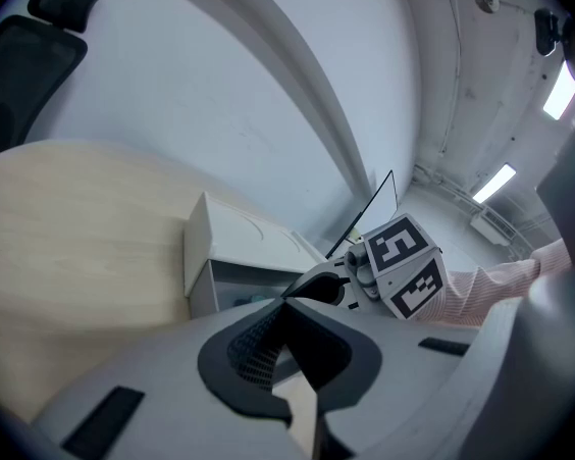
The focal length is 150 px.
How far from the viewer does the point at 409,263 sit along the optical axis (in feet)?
0.36

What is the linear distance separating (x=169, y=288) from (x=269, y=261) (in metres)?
0.14

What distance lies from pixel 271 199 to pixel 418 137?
115.43 inches

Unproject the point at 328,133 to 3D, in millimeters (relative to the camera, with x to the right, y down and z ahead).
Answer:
(309, -713, 991)

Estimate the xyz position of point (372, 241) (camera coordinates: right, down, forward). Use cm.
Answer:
(9.5, 1.3, 15.9)

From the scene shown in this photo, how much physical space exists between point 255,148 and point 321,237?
151.7cm

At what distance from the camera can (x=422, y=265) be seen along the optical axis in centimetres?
10.2

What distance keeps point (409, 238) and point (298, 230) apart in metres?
1.43

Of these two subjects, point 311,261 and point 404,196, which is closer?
point 311,261

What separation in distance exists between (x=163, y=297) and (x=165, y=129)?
67.2 centimetres

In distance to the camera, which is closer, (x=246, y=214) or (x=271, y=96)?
(x=246, y=214)

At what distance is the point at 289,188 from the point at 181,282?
102.1 centimetres

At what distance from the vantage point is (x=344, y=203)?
1.84 meters

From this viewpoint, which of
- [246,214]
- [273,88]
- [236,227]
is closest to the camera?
[236,227]

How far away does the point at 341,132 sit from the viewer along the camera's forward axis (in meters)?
0.98

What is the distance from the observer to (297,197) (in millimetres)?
1230

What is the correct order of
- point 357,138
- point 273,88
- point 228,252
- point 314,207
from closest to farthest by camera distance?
point 228,252, point 273,88, point 357,138, point 314,207

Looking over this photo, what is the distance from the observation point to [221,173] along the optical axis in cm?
73.6

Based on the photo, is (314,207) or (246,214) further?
(314,207)

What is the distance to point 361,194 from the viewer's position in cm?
200.2

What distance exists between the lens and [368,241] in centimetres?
16.4

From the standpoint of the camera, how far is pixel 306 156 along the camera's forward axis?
1.01 meters

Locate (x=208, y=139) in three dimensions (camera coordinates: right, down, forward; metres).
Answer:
(-0.363, -0.411, 0.587)
